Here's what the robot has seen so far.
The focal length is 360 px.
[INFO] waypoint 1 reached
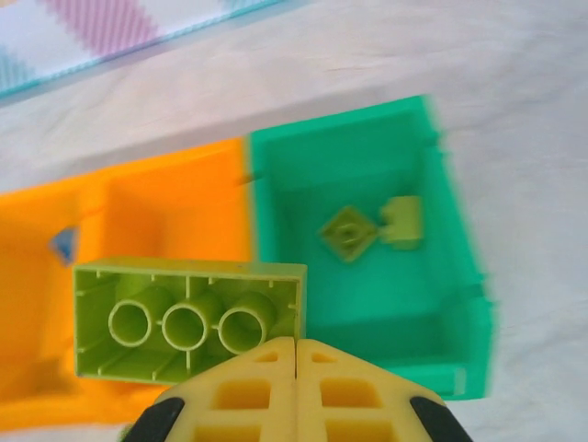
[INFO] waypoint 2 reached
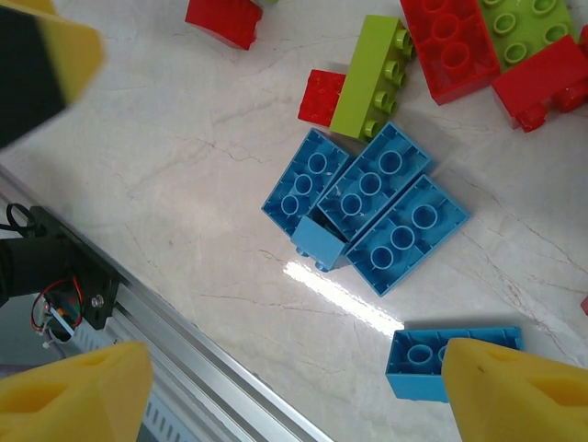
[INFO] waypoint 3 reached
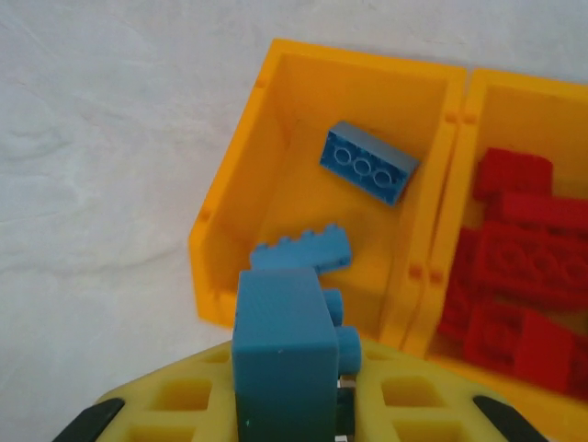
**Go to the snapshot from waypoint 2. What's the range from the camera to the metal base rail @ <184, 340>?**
approx. 322 millimeters

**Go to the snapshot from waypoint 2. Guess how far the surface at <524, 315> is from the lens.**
approx. 182 millimeters

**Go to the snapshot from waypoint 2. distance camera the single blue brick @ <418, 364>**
approx. 185 millimeters

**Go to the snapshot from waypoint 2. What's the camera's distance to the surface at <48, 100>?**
approx. 150 millimeters

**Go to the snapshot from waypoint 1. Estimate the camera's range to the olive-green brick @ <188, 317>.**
approx. 112 millimeters

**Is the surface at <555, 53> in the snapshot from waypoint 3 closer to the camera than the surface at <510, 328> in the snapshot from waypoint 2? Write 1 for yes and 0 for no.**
0

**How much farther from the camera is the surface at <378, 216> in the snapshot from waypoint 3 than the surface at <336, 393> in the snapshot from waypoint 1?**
187 millimeters

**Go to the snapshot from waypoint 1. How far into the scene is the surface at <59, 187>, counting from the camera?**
approx. 276 millimeters

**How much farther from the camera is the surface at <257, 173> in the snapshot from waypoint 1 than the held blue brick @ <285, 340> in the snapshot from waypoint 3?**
176 millimeters

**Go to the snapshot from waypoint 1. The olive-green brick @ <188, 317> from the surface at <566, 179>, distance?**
approx. 285 millimeters

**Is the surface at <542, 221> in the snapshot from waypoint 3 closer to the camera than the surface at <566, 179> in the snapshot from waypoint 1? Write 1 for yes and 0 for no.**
1

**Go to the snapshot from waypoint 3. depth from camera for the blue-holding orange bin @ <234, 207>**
approx. 218 millimeters

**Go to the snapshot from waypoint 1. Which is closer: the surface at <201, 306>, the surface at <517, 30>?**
the surface at <201, 306>

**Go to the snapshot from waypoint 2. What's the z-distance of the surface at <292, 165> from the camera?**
approx. 229 millimeters

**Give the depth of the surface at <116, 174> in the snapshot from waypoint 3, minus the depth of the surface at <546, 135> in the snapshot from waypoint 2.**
133 millimeters

